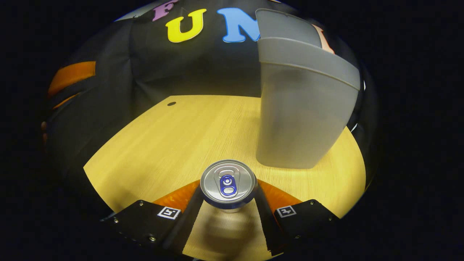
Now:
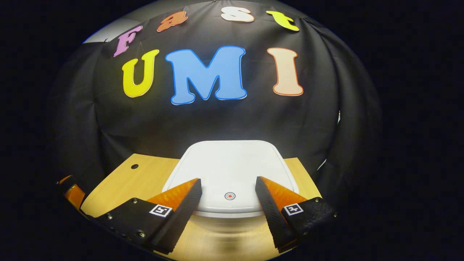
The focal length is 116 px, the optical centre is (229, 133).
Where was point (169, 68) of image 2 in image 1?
[221, 17]
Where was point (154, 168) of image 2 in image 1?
[194, 103]
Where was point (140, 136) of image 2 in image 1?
[181, 75]
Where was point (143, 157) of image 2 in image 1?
[180, 97]
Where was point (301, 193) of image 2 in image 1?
[343, 138]
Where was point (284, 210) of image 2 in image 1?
on the gripper
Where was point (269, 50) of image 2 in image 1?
out of view
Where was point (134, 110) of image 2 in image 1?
[178, 52]
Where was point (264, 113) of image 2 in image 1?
hidden
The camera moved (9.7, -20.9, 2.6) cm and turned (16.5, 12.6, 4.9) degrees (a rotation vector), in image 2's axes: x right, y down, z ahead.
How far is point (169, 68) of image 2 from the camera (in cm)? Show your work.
In image 1: (221, 17)
Lens distortion: too large to triangulate
Depth by eye ~ 39.6 cm
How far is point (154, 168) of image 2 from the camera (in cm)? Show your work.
In image 1: (194, 103)
Lens distortion: too large to triangulate
Depth by eye ~ 50.0 cm
